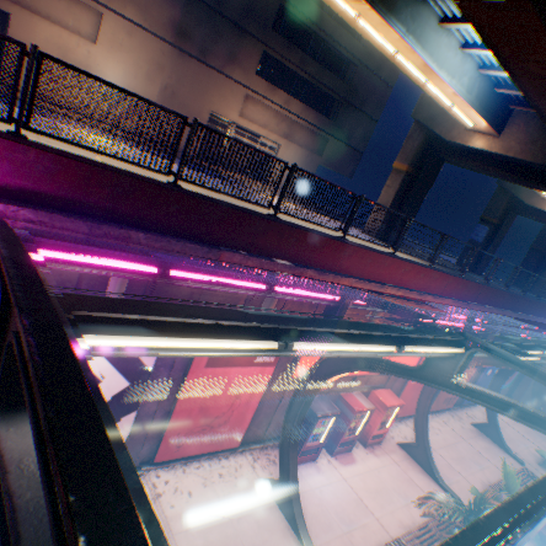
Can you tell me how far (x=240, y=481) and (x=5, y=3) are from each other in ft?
80.6

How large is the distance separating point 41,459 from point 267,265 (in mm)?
7522

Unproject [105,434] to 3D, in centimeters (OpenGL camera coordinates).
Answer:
(-73, -71, -175)

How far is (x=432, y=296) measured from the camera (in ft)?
45.3

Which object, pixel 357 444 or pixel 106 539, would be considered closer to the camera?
pixel 106 539

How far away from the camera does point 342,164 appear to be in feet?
119

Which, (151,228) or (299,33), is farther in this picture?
(299,33)

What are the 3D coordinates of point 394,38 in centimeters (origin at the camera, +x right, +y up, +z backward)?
(446, 849, -1450)

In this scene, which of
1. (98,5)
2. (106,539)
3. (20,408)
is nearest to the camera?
(106,539)

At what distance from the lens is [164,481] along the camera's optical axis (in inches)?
396

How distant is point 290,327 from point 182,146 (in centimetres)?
2624

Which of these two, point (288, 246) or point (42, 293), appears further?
point (288, 246)

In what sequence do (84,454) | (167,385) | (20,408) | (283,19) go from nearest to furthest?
(84,454), (20,408), (167,385), (283,19)

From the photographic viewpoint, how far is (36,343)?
2.28 m

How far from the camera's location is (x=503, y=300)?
710 inches

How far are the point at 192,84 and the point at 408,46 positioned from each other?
1641cm

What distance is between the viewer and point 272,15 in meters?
27.5

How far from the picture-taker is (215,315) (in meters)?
3.99

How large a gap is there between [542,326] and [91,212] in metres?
20.1

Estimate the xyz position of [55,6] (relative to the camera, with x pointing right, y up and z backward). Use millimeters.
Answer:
(-11148, 13728, -22123)

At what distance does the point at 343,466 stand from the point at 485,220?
28.7 meters

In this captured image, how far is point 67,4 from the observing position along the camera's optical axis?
22.3m

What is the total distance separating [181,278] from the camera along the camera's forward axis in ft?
23.6
